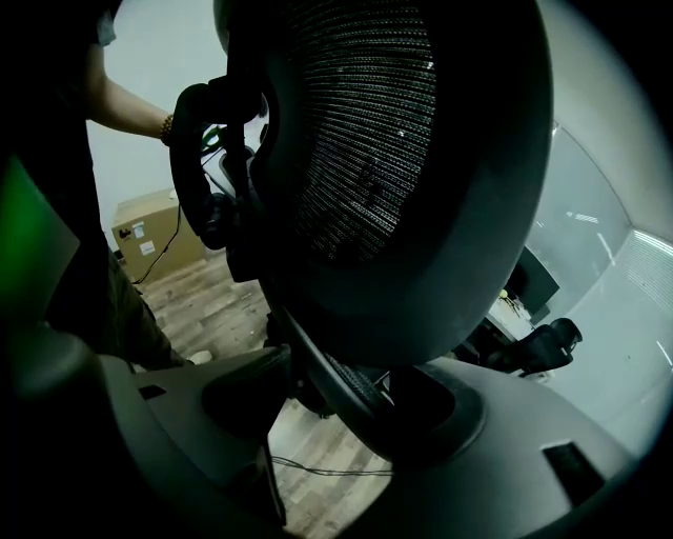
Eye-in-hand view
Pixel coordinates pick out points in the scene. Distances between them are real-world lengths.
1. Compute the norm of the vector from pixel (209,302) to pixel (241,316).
26.6 cm
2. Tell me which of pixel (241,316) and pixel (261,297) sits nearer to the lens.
pixel (241,316)
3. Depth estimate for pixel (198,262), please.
110.5 cm
